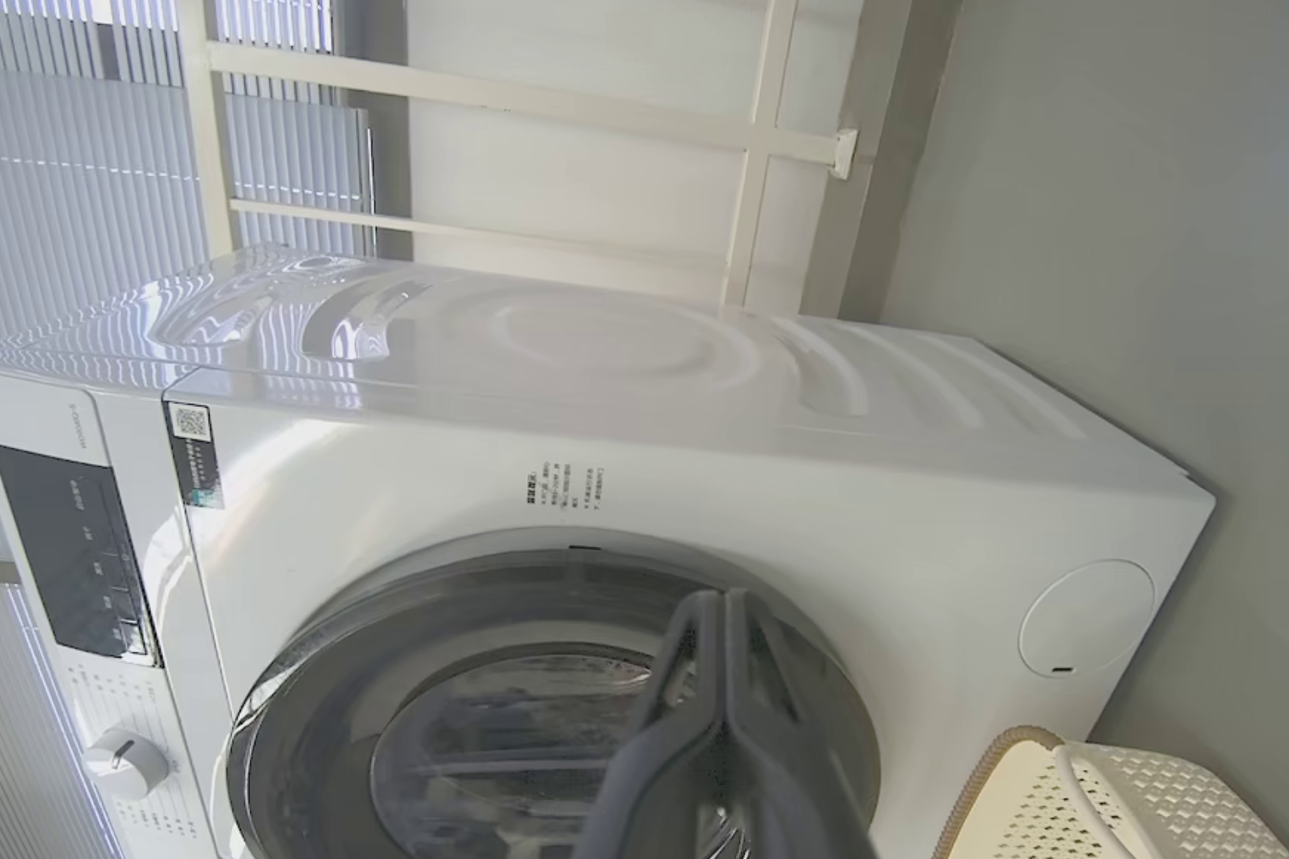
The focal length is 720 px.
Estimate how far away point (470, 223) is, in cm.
109.9
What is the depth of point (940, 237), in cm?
99.7
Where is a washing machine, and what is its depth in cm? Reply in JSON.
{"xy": [382, 479], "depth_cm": 41.5}
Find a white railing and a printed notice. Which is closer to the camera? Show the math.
White railing: pixel (756, 136), depth ≈ 105.1 cm
Printed notice: pixel (565, 484), depth ≈ 42.8 cm
Compare the depths: 42.8 < 105.1
Closer: printed notice
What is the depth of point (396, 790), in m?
0.541
